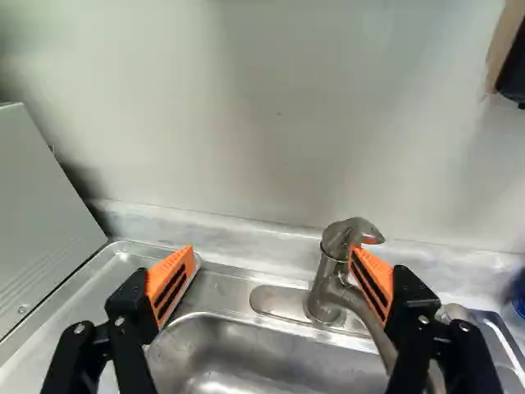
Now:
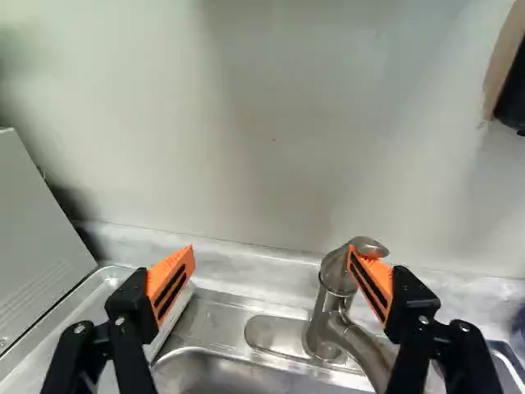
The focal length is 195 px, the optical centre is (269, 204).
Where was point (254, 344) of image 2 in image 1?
[259, 309]
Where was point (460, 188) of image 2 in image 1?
[460, 162]
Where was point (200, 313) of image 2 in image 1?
[208, 283]
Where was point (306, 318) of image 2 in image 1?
[307, 287]
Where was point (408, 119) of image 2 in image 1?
[412, 92]
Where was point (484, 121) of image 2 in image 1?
[486, 93]
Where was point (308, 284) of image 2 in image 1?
[310, 257]
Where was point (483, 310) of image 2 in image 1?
[477, 283]
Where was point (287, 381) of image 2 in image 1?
[290, 341]
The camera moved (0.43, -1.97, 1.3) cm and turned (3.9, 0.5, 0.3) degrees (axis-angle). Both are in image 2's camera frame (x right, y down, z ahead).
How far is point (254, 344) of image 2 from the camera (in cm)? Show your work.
Same point in image 1: (259, 309)
Lens distortion: small
Corrected for the turn = (259, 309) rotated by (-3.9, -0.5, -0.3) degrees = (257, 327)
Shift in y = 327 - 344 = -17 px
Pixels from centre = 327 - 204 = 123 px
Depth = (focal length × move down - pixels from centre × move ahead) / shift = (195 × (-1.97) - 123 × 1.3) / (-17) = (-384.15 - 159.9) / (-17) = -544.05 / (-17) = 32.0 cm
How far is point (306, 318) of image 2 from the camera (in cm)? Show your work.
Same point in image 1: (307, 287)
Lens distortion: small
Corrected for the turn = (307, 287) rotated by (-3.9, -0.5, -0.3) degrees = (307, 303)
Shift in y = 303 - 318 = -15 px
Pixels from centre = 303 - 204 = 99 px
Depth = (focal length × move down - pixels from centre × move ahead) / shift = (195 × (-1.97) - 99 × 1.3) / (-15) = (-384.15 - 128.7) / (-15) = -512.85 / (-15) = 34.2 cm
